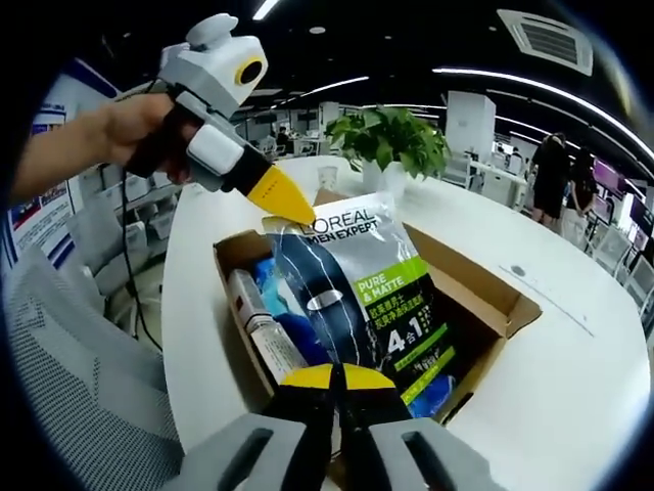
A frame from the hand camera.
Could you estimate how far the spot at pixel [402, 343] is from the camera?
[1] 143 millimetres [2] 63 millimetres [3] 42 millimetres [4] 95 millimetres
1
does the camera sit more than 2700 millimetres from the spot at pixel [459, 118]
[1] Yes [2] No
1
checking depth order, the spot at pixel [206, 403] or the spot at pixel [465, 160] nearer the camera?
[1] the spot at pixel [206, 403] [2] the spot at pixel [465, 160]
1
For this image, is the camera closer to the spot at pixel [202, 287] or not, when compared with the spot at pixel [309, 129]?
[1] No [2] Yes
2
